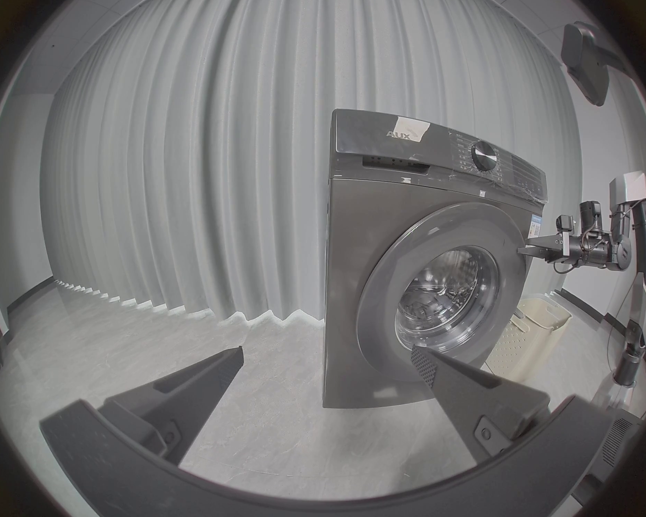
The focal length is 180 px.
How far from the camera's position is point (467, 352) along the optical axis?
0.431 meters

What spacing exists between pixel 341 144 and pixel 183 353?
1066 millimetres

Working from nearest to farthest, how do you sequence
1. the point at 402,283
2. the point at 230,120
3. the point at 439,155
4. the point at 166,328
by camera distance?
the point at 439,155 < the point at 402,283 < the point at 230,120 < the point at 166,328

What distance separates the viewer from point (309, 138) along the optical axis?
2.253 feet

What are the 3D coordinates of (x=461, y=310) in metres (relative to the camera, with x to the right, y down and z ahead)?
(0.433, 0.162, 0.464)

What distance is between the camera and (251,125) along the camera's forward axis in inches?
26.53

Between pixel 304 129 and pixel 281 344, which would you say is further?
pixel 281 344

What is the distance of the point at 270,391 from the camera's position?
58.5 centimetres

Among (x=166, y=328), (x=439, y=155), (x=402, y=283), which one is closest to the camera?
(x=439, y=155)

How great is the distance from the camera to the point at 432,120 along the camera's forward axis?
642mm

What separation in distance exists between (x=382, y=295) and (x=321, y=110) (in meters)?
0.775

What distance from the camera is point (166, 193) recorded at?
70.9cm

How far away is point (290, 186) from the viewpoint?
0.786 meters

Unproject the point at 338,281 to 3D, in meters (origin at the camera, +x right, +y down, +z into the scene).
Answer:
(0.029, 0.044, 0.345)

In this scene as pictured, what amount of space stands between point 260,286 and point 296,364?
465 millimetres

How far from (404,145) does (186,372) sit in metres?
0.362

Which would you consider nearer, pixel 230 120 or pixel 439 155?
pixel 439 155

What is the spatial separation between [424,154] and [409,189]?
0.222 feet

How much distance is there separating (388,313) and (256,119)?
91.2 cm

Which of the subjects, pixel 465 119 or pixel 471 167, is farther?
pixel 465 119

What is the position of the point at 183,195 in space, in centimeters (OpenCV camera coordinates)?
(-72.9, -33.2, 76.2)

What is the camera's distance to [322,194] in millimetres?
750

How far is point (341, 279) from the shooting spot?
1.128 feet
